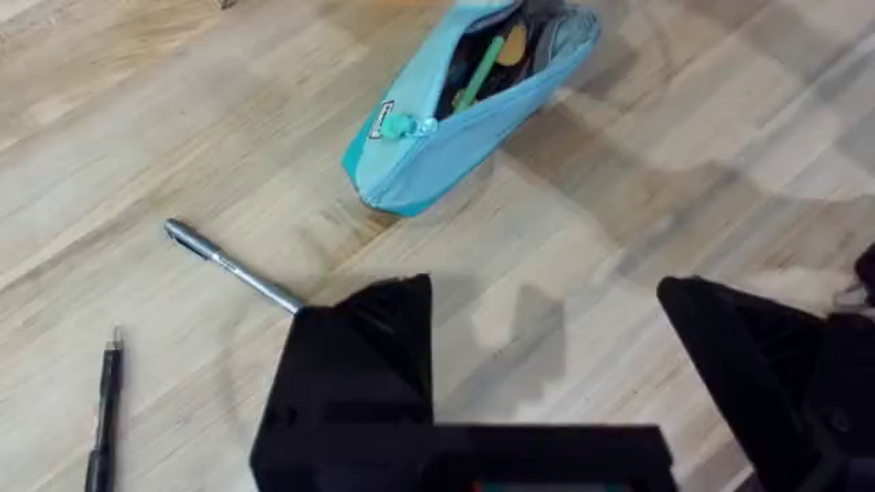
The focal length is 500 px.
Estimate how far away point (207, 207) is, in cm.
40.1
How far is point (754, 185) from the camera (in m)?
0.469
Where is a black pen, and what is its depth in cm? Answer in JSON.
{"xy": [101, 458], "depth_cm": 35.9}
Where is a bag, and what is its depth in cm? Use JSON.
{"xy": [424, 141], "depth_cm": 33.4}
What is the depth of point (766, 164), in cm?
47.4
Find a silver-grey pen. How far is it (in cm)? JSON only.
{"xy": [183, 234], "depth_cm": 38.6}
